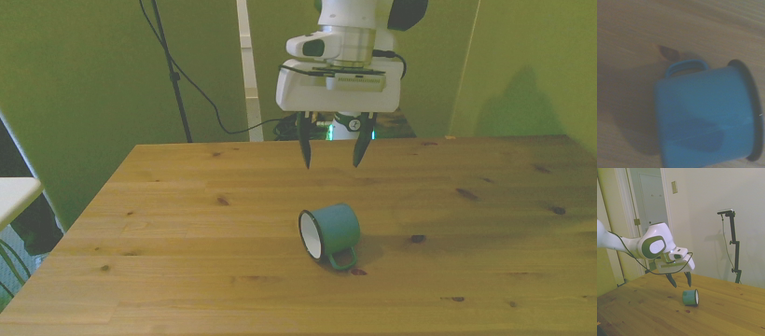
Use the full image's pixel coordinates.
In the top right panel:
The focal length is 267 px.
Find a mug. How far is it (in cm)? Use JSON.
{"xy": [708, 117], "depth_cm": 20.9}
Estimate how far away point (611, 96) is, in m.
0.279
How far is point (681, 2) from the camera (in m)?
0.316
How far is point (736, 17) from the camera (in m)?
0.324
